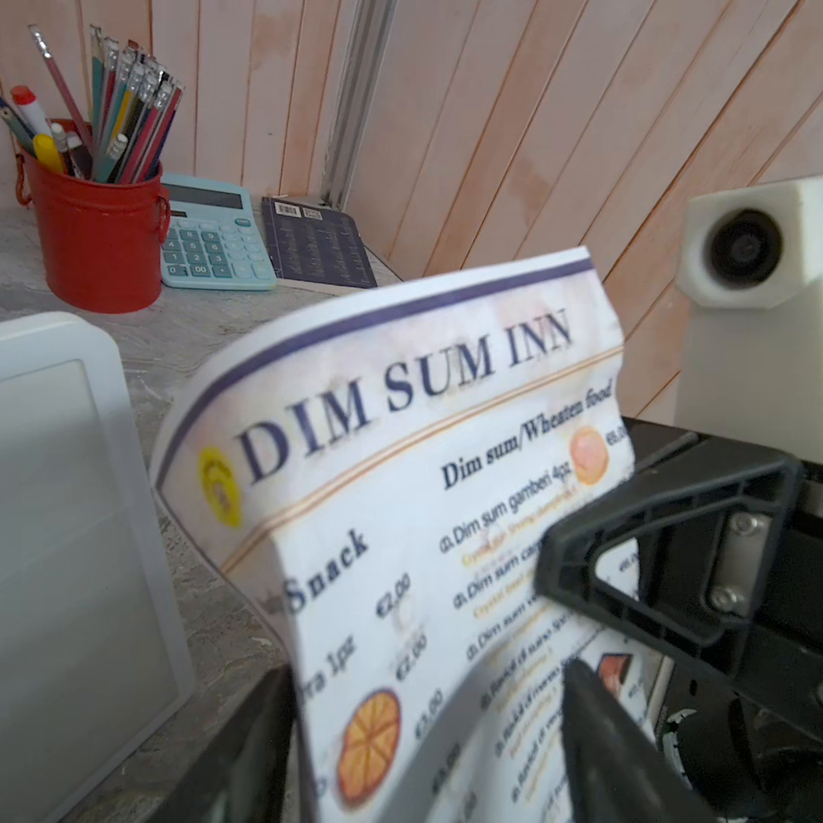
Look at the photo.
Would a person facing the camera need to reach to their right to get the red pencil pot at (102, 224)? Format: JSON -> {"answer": "yes"}
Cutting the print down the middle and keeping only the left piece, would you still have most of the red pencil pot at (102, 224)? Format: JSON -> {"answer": "yes"}
